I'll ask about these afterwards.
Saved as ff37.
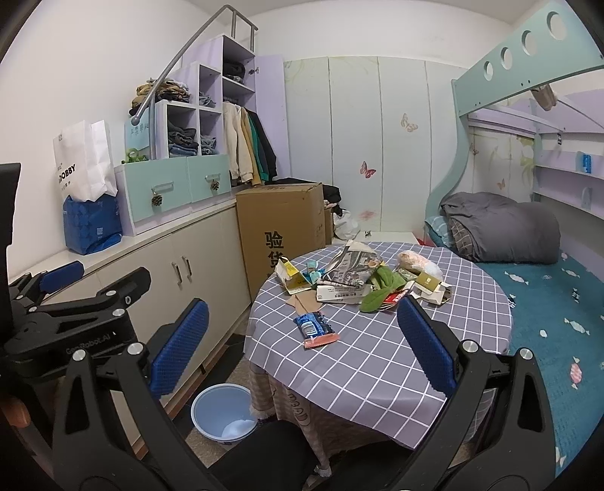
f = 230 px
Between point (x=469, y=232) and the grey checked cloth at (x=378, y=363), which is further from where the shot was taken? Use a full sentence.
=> Of the two, the grey checked cloth at (x=378, y=363) and point (x=469, y=232), the farther is point (x=469, y=232).
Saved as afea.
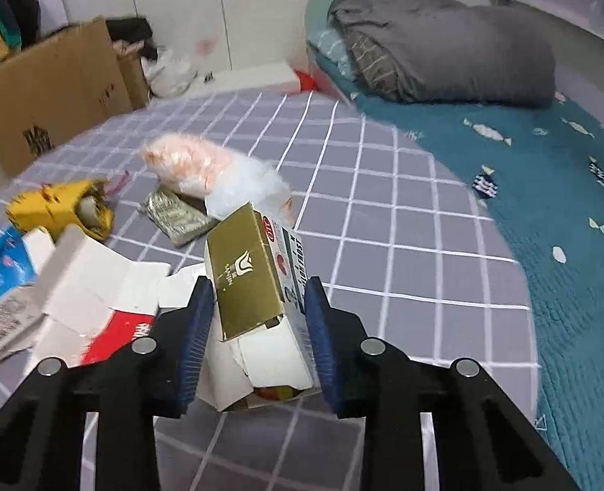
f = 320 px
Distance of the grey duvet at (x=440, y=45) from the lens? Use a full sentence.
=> The distance from the camera to the grey duvet at (x=440, y=45) is 800 mm.
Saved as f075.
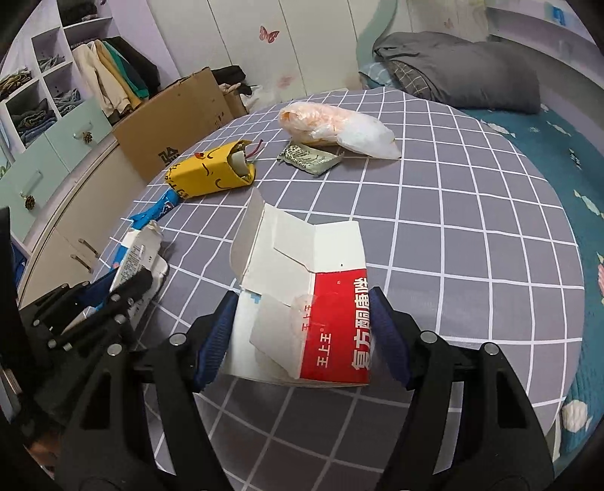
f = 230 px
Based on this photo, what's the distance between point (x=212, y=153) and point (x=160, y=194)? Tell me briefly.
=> Straight-line distance, point (x=212, y=153) to point (x=160, y=194): 152 mm.
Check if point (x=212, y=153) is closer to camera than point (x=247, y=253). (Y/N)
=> N
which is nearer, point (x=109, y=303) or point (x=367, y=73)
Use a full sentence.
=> Measured from the camera, the closer of point (x=109, y=303) and point (x=367, y=73) is point (x=109, y=303).
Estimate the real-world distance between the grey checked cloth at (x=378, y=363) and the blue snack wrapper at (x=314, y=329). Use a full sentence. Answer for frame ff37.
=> The 3D distance between the grey checked cloth at (x=378, y=363) and the blue snack wrapper at (x=314, y=329) comes to 112 mm.
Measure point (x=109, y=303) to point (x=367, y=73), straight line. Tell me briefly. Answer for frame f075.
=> Going straight from point (x=109, y=303) to point (x=367, y=73) covers 1527 mm.
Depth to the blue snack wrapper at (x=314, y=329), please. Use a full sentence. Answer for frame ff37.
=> Along the camera's viewing axis, the blue snack wrapper at (x=314, y=329) is 340 mm out.
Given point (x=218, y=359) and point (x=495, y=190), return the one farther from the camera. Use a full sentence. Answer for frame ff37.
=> Between point (x=218, y=359) and point (x=495, y=190), the more distant from the lens is point (x=495, y=190).
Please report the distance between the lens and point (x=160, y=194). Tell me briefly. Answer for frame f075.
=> The photo places point (x=160, y=194) at a depth of 291 mm.
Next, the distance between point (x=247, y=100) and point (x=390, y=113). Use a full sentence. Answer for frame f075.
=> The direct distance between point (x=247, y=100) and point (x=390, y=113) works out to 1129 mm.
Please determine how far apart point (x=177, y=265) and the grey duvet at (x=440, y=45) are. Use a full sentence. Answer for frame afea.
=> Taking depth into account, point (x=177, y=265) and the grey duvet at (x=440, y=45) are 1012 mm apart.
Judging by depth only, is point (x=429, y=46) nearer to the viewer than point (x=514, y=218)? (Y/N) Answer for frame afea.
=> N
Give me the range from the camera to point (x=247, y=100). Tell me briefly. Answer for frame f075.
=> Measured from the camera, point (x=247, y=100) is 1128 mm away.
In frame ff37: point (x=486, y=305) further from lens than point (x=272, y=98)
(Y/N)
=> N
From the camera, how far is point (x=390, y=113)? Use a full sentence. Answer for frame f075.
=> As far as I can tell, point (x=390, y=113) is 258 mm from the camera.
